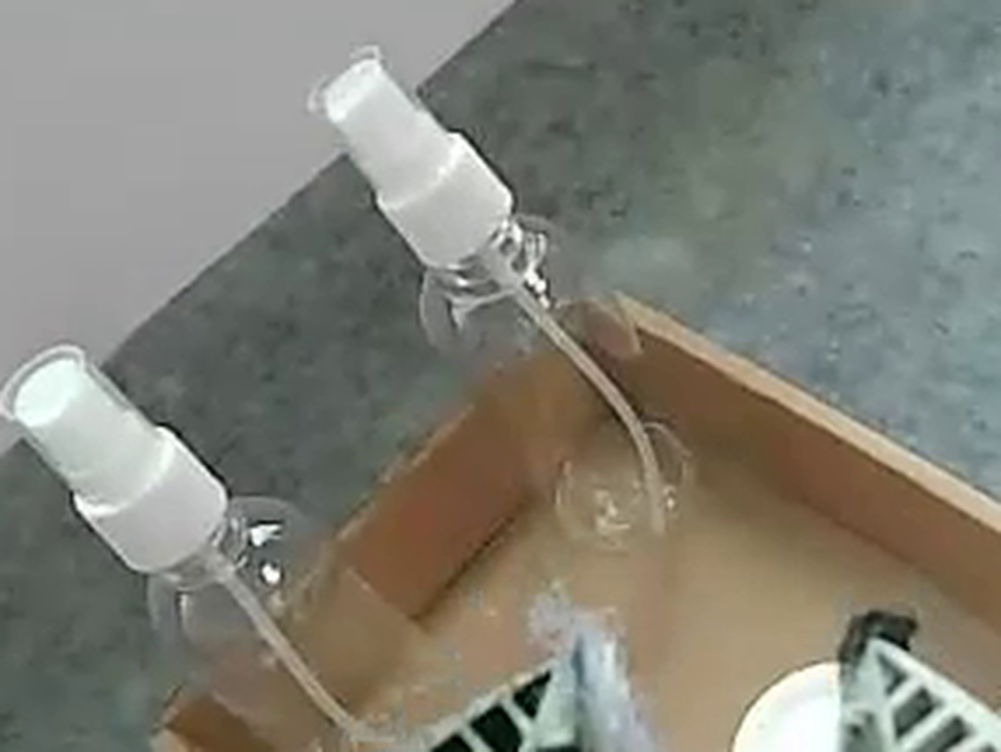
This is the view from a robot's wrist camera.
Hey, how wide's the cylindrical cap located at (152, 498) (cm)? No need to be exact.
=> 2 centimetres
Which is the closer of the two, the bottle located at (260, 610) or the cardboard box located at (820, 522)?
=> the bottle
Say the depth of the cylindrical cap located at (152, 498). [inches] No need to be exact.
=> 11 inches
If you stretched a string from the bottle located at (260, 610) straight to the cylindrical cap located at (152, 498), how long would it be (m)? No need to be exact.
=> 0.04 metres
